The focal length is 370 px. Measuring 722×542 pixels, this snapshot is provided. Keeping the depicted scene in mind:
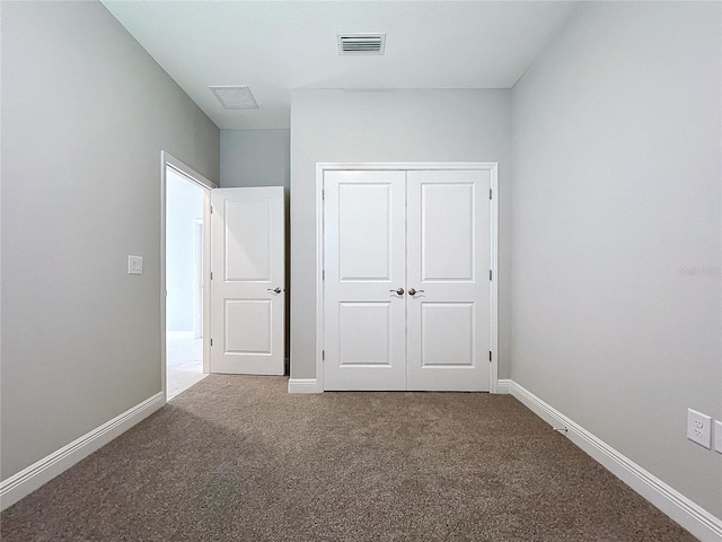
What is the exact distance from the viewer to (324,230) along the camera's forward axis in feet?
10.8

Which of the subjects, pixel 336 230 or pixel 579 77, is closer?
pixel 579 77

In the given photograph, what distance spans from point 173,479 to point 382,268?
213 centimetres

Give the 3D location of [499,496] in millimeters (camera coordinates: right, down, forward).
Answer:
(638, 1039, 1705)

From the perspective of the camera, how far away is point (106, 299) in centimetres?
231

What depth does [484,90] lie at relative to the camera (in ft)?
10.8

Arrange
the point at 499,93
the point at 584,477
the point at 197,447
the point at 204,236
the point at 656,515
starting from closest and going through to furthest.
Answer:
the point at 656,515, the point at 584,477, the point at 197,447, the point at 499,93, the point at 204,236

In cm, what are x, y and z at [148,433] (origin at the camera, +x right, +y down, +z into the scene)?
(-141, 107, 244)

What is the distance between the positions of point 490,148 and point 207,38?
239cm

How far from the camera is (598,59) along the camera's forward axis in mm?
2088

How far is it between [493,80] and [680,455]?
2.88 metres

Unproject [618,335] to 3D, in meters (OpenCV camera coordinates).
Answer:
(1.34, 0.34, 1.92)

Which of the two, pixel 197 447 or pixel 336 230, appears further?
pixel 336 230

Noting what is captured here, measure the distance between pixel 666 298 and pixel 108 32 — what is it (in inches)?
134

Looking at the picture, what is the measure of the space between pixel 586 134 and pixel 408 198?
1.43 metres

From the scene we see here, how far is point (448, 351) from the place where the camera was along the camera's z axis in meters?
3.30

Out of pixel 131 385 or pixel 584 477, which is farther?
pixel 131 385

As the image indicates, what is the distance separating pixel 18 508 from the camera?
1.62 meters

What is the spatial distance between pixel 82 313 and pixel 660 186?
3027mm

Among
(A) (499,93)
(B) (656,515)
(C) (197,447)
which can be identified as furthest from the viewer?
(A) (499,93)

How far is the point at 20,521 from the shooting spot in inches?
60.5

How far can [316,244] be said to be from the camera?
3.29m

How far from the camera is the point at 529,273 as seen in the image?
2.94 meters
